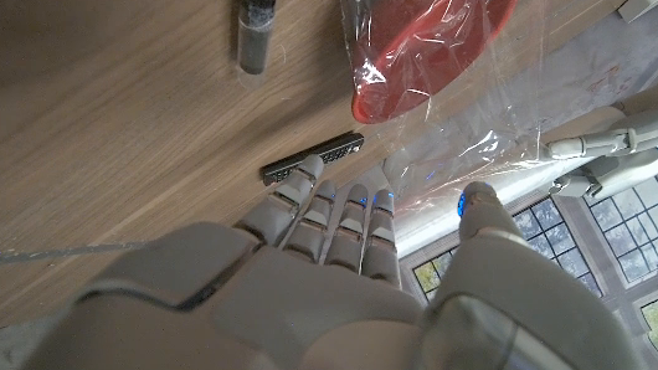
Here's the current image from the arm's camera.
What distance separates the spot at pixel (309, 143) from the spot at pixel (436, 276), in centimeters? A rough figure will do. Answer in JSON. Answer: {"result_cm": 52}
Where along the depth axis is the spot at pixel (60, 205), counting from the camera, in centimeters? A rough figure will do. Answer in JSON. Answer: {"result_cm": 26}
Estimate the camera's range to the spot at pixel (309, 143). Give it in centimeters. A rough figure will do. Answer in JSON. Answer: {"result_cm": 41}
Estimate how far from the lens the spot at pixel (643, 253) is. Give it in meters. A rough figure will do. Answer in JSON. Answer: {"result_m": 0.59}
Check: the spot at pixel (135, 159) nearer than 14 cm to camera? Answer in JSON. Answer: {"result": false}
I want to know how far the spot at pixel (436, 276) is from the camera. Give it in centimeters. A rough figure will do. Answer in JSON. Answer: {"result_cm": 71}
